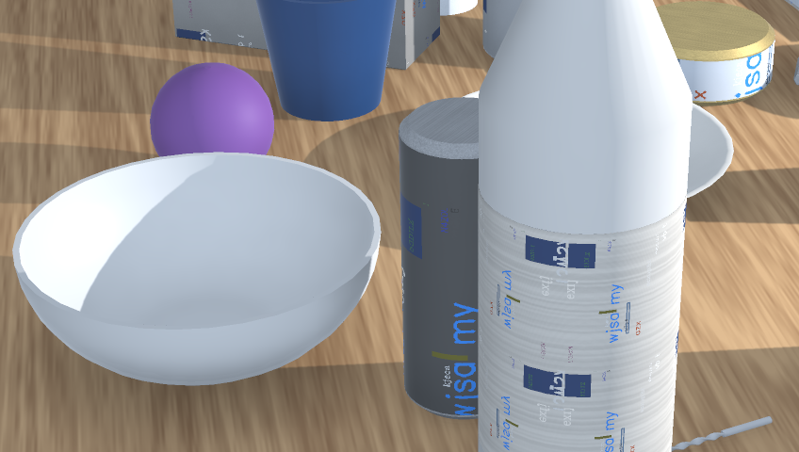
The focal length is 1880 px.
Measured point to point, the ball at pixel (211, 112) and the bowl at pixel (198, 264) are 0.095 m apart.
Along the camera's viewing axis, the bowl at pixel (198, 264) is 0.924 m out.
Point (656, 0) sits 1.244 m from the camera.
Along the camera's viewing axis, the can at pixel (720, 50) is 1.081 m out.
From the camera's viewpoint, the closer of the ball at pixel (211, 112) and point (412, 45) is the ball at pixel (211, 112).
